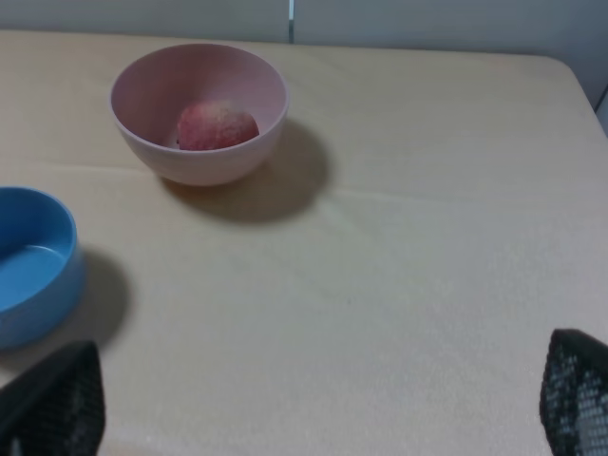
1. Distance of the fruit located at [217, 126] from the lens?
Roughly 47.7 centimetres.
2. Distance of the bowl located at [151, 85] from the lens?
Roughly 52.9 centimetres.
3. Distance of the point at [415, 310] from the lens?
Roughly 44.2 centimetres.
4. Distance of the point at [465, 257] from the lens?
Roughly 47.8 centimetres.
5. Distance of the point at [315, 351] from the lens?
Roughly 41.5 centimetres.
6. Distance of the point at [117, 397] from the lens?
Roughly 38.7 centimetres.
